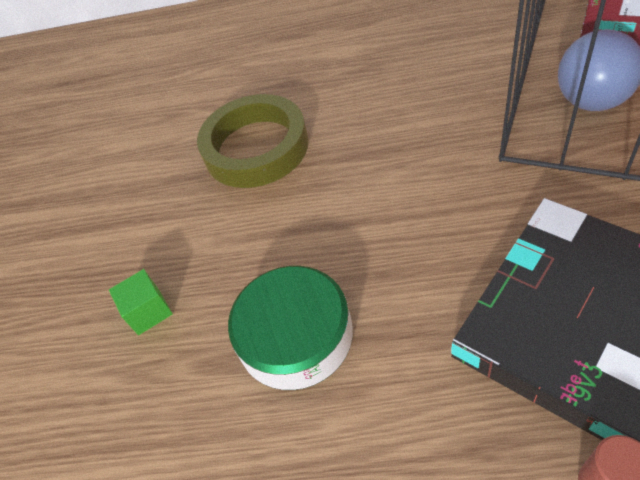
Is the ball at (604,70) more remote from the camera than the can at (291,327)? Yes
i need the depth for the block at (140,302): 41.3 centimetres from the camera.
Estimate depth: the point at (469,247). I'd say 43.1 centimetres.
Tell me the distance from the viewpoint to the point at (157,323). Depth: 43.5 centimetres.
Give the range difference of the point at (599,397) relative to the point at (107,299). Roughly -13.2 centimetres.
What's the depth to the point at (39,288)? 47.7 centimetres or so.
